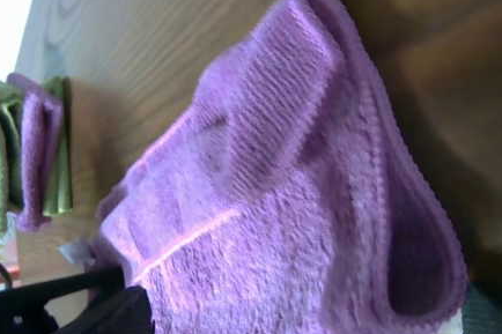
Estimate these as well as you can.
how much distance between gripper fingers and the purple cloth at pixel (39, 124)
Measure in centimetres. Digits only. 38.6
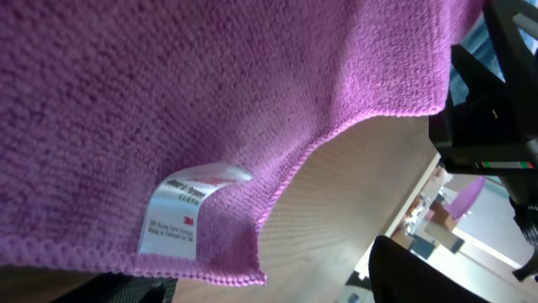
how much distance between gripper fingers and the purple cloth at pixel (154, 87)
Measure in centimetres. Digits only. 6.5
